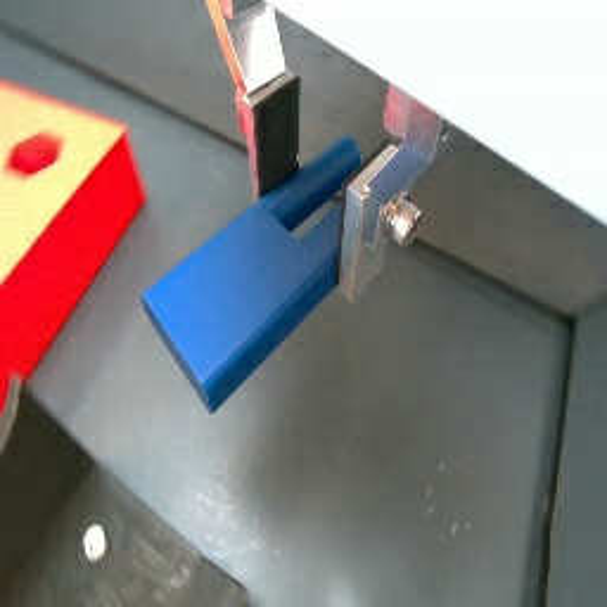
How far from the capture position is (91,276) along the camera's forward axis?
0.26m

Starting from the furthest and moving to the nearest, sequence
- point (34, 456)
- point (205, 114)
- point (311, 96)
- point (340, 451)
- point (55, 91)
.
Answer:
point (55, 91), point (205, 114), point (311, 96), point (340, 451), point (34, 456)

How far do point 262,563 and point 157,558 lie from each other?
0.165ft

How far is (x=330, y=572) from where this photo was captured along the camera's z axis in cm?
18.2

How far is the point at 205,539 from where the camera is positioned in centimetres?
18.8

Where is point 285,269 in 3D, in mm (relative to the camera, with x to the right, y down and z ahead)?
(-4, -9, 125)

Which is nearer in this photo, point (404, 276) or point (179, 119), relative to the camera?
point (404, 276)

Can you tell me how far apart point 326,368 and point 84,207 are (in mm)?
174

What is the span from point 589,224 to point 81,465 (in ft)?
1.03

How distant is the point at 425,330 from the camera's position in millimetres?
245

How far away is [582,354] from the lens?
224mm

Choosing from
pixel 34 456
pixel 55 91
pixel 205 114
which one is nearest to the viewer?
pixel 34 456

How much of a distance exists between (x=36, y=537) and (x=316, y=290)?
6.44 inches

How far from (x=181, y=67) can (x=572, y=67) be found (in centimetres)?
34.1

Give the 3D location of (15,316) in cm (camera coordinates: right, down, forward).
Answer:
(-16.0, 0.6, 20.8)

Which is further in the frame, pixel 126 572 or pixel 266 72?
pixel 126 572

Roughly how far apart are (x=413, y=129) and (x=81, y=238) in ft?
0.73

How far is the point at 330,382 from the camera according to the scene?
22.7cm

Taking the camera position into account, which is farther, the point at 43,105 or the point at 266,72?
the point at 43,105

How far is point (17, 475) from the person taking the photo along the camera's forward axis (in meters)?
0.15

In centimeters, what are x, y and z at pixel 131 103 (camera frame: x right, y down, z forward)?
(-16.0, -14.6, 35.7)

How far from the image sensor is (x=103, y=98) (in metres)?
0.36

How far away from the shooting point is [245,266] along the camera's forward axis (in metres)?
0.12
